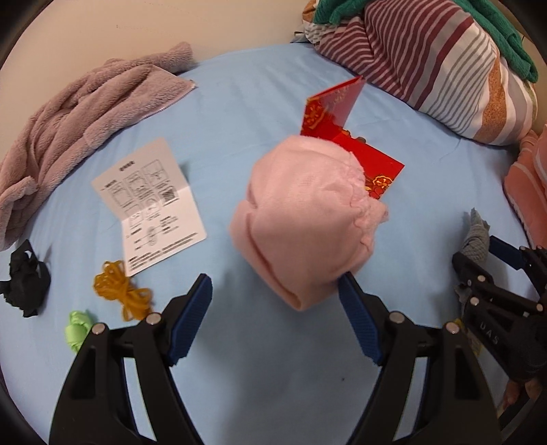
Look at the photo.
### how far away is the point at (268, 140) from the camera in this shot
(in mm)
Approximately 217 millimeters.

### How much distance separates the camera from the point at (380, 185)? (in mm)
Approximately 172 millimeters.

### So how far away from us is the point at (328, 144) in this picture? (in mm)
Approximately 119 millimeters.

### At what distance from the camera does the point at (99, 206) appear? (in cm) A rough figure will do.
Approximately 20 centimeters.

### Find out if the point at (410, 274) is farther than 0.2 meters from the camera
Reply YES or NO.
NO.

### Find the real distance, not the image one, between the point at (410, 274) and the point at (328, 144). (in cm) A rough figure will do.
Approximately 12 centimeters.

